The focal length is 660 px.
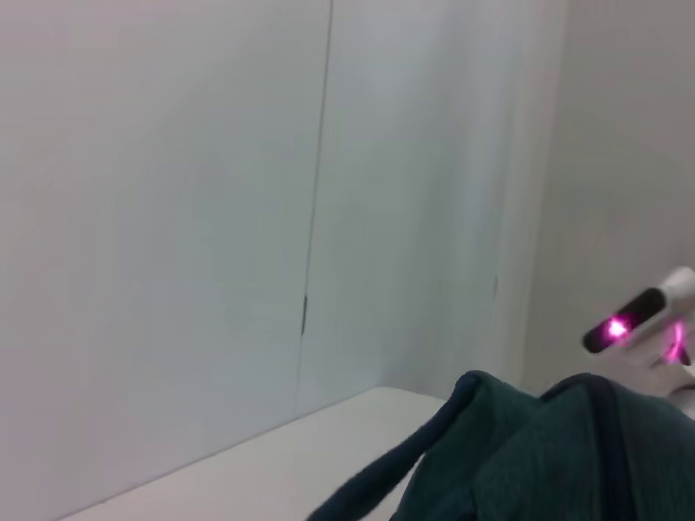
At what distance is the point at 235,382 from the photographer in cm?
62.0

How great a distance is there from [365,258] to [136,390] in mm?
366

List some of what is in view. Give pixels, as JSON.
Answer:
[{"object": "magenta light", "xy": [620, 327]}]

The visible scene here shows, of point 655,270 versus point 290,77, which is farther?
point 655,270

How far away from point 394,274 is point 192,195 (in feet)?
1.339

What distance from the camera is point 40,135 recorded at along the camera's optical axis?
0.417 metres

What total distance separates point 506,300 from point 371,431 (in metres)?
0.720

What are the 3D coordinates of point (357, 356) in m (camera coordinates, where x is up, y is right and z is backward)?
(-0.117, 0.021, -0.830)

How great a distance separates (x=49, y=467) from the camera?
456 millimetres

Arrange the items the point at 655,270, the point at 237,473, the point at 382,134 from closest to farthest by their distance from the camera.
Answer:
the point at 237,473, the point at 382,134, the point at 655,270

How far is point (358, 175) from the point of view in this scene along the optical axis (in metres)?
0.769

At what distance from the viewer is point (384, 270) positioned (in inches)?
33.97

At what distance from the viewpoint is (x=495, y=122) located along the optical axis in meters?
1.161

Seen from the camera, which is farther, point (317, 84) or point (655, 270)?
point (655, 270)

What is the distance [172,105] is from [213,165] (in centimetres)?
6.5

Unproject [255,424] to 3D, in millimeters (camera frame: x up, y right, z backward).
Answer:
(-161, -85, -660)

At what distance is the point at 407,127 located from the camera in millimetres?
864

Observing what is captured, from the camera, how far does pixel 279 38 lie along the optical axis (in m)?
0.611
